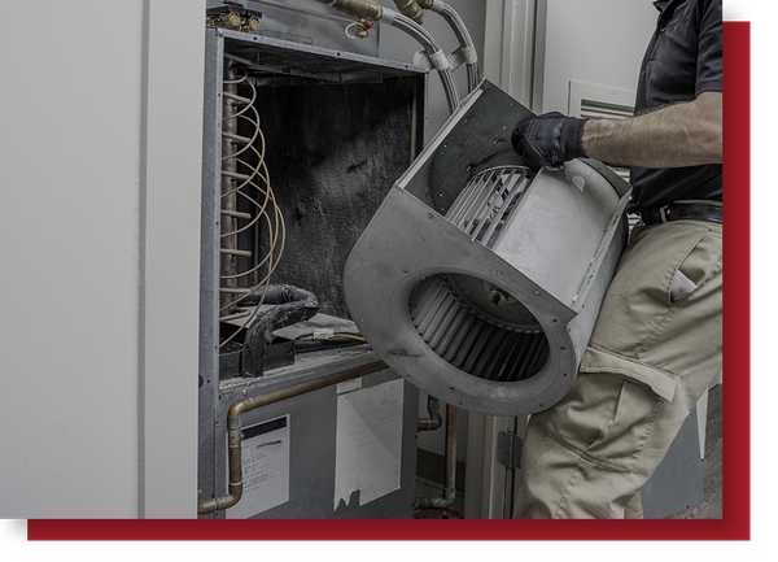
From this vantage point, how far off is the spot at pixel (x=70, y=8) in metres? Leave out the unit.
1.39

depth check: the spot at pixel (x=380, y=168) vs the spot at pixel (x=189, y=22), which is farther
spot at pixel (x=380, y=168)

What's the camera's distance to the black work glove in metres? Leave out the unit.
1.68

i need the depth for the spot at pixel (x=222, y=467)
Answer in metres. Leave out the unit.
1.73

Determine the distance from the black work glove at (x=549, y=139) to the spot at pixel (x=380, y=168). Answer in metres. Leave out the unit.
0.51

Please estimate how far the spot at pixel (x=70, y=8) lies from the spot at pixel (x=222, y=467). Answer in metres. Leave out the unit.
0.77

